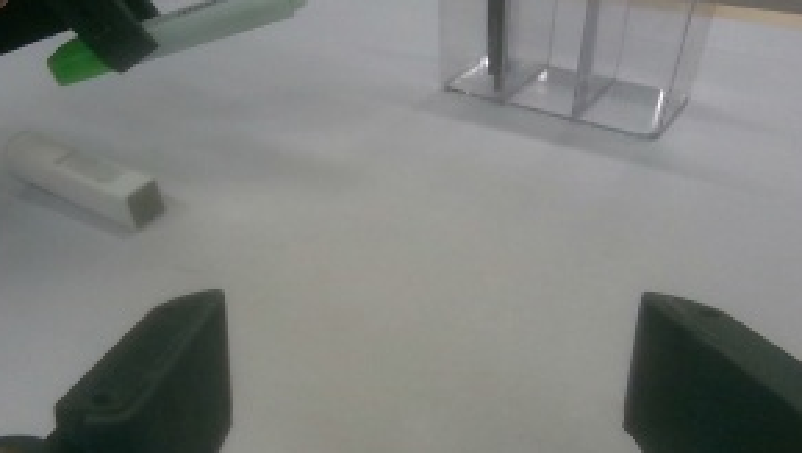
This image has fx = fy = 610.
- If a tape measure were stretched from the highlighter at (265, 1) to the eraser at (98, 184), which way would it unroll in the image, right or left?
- left
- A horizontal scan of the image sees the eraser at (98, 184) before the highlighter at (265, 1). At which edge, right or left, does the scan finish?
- right
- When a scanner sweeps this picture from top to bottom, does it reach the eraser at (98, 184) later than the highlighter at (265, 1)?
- yes
